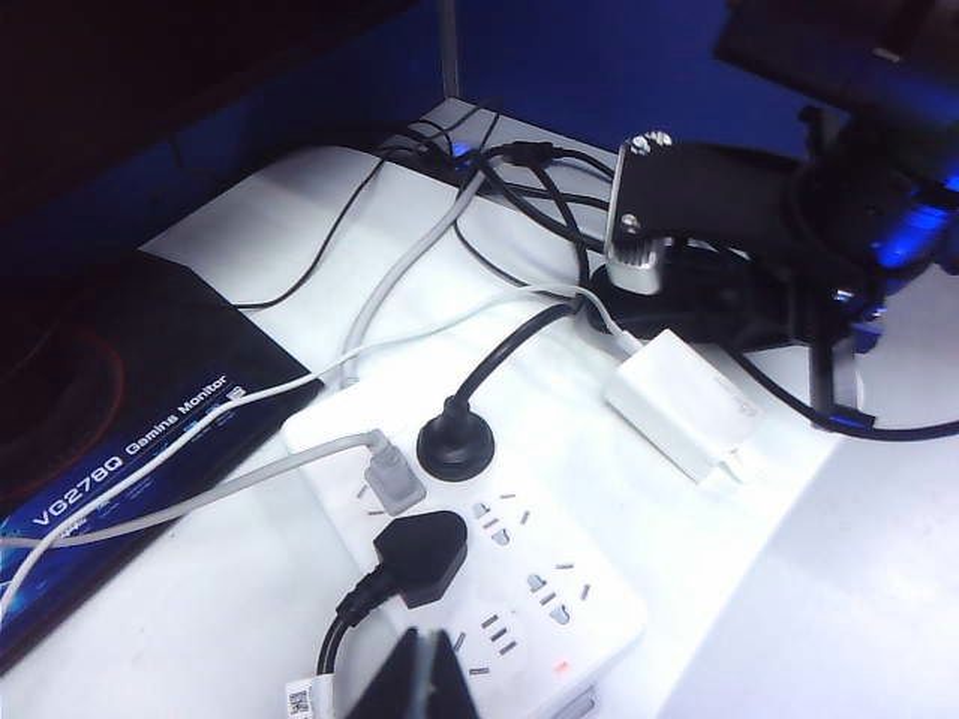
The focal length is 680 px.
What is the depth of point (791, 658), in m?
0.34
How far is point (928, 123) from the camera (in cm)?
20.8
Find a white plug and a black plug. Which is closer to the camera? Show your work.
White plug: at (667, 390), depth ≈ 34.8 cm
Black plug: at (421, 547), depth ≈ 28.2 cm
Compare the depths: 28.2 < 34.8
Answer: black plug
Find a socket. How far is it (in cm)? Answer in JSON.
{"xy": [537, 610], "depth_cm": 28.2}
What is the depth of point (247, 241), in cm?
49.9
